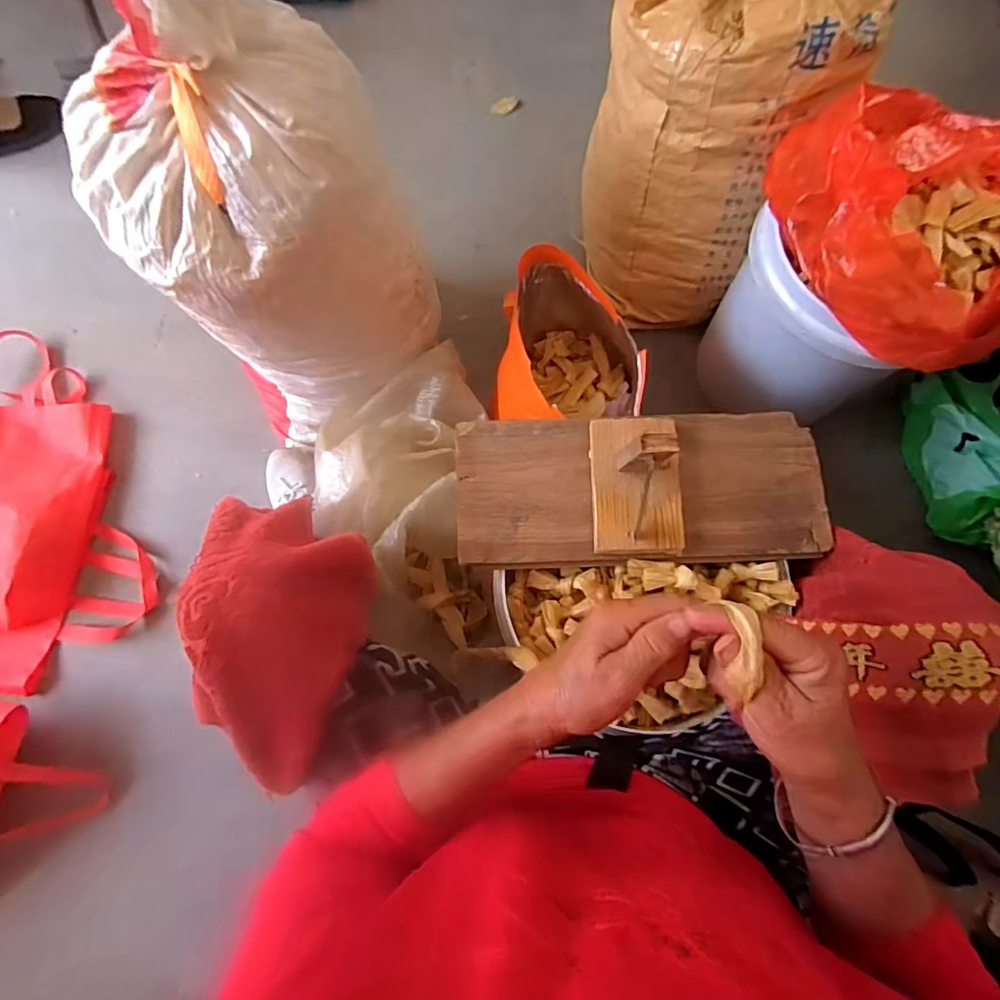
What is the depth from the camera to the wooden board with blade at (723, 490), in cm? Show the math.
Edges: (457, 495), (824, 483)
Physical size across the view ≈ 35.8 cm
Size in pixels = √((824 - 457)² + (495 - 483)²) = 367 px
Focal length ≈ 540 px
Depth = focal length · physical size / size in pixels = 540 · 35.8 / 367 = 52.7 cm
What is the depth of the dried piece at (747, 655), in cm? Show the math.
Edges: (732, 601), (747, 703)
Physical size across the view ≈ 5.7 cm
Size in pixels = √((747 - 732)² + (703 - 601)²) = 103 px
Depth = focal length · physical size / size in pixels = 540 · 5.7 / 103 = 29.9 cm
